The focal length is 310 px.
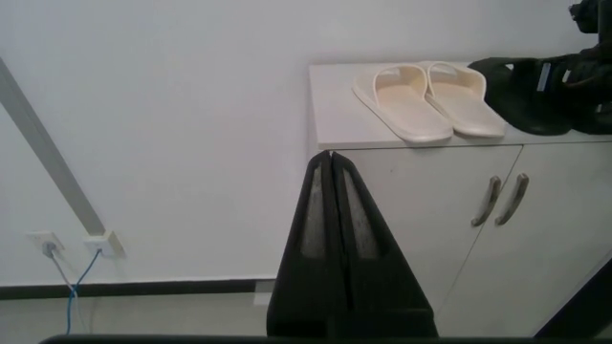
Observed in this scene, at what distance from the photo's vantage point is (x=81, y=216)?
2.179 feet

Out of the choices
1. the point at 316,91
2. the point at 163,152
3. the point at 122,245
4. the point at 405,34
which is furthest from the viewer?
the point at 122,245

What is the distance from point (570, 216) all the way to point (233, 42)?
0.527 metres

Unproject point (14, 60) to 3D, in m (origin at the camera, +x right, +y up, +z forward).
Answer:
(-0.451, 0.176, 0.482)

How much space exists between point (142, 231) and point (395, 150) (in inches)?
25.02

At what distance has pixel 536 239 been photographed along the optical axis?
0.431 meters

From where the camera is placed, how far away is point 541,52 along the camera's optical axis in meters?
0.527

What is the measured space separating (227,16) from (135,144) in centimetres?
29.2

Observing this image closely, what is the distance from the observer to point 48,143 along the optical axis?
1.859 feet

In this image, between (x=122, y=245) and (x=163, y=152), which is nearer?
(x=163, y=152)

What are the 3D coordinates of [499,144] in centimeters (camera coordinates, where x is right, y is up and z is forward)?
(20.1, 3.2, 32.8)

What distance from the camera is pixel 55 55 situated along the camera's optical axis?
18.93 inches

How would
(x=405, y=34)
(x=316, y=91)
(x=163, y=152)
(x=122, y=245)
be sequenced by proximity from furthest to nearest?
(x=122, y=245) > (x=163, y=152) > (x=405, y=34) > (x=316, y=91)

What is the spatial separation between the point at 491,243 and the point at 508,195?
0.297 ft

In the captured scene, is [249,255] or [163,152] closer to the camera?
[163,152]

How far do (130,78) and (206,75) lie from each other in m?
0.122

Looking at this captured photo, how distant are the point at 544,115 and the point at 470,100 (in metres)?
0.075

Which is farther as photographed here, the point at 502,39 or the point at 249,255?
the point at 249,255

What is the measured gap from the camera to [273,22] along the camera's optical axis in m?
0.471

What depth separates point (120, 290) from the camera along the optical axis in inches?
33.32

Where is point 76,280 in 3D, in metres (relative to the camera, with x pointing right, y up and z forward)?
(-0.605, -0.278, 0.818)

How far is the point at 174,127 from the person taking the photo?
1.847 ft

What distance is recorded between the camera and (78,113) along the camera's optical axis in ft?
1.764
